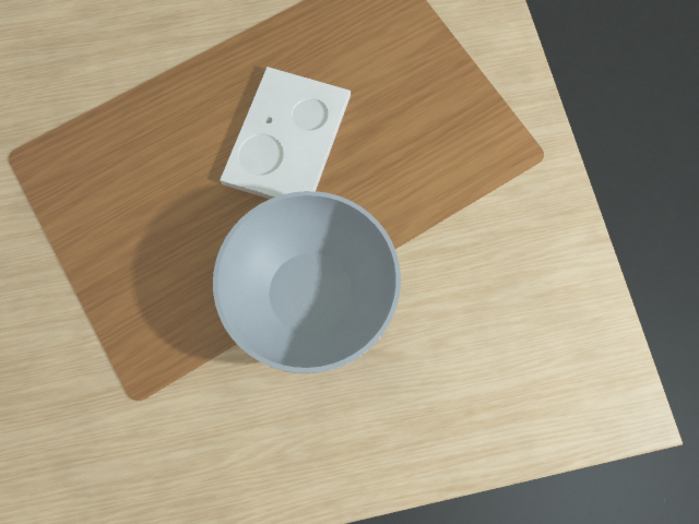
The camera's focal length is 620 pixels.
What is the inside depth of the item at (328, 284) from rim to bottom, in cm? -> 6
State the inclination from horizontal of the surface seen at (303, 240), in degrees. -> 33
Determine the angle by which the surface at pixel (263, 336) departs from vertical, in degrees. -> 48
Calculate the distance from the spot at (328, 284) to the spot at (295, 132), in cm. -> 18
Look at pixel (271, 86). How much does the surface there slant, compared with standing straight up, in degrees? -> 90
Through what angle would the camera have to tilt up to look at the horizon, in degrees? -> 73
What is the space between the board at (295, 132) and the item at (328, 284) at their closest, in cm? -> 2
